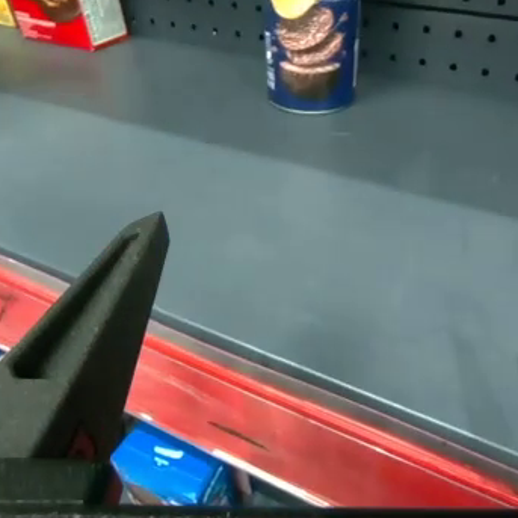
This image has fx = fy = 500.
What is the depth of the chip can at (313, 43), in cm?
36.4
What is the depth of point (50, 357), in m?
0.080
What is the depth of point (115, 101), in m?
0.383
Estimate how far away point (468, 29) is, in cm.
38.4
